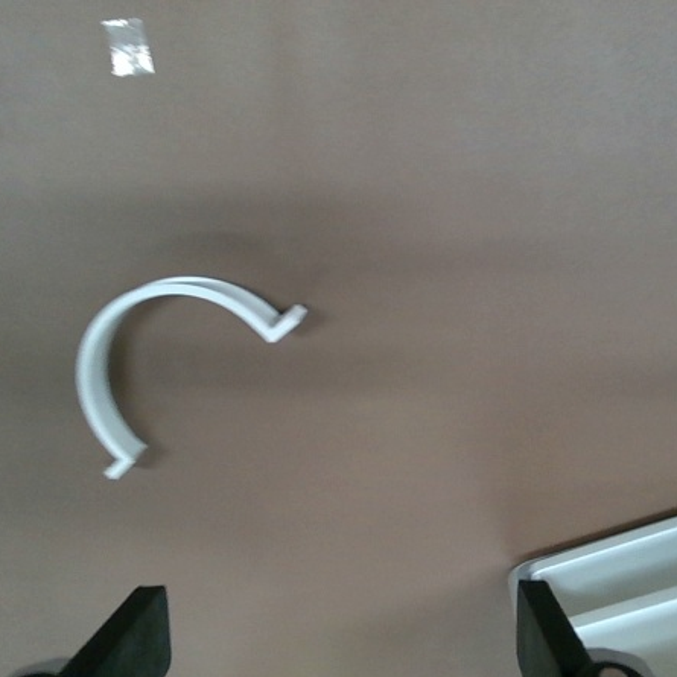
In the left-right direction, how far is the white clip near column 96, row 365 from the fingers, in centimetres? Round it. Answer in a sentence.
Lining my fingers up with the white clip near column 96, row 365 takes a sideways move of 20 cm left.
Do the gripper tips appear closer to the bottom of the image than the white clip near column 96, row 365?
Yes.
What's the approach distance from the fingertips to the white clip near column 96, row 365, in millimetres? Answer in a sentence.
The remaining forward travel before the fingers are even with the white clip near column 96, row 365 is 260 mm.
